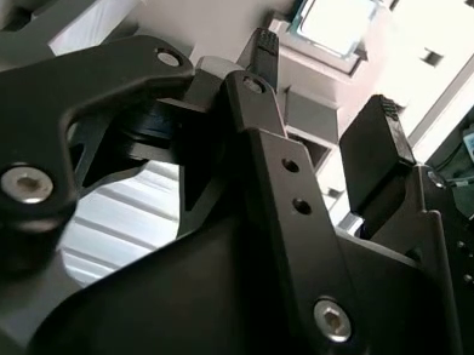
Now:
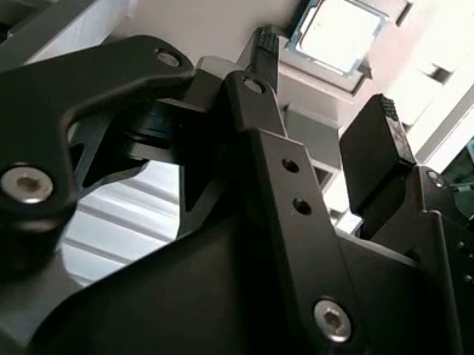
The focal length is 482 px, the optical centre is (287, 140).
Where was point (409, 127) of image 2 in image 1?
[402, 110]
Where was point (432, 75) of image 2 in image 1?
[424, 59]
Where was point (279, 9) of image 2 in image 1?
out of view
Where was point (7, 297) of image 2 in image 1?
on the gripper
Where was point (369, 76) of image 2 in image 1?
[365, 59]
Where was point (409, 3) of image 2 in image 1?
out of view
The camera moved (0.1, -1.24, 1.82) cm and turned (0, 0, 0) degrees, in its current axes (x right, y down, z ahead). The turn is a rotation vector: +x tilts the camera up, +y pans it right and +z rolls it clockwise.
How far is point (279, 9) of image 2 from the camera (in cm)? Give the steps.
In image 1: out of view, so can't triangulate
Depth by eye ≈ 24.2 cm
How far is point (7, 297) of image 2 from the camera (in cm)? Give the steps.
In image 1: it moves with the camera, so can't triangulate
Depth by eye ≈ 6.4 cm
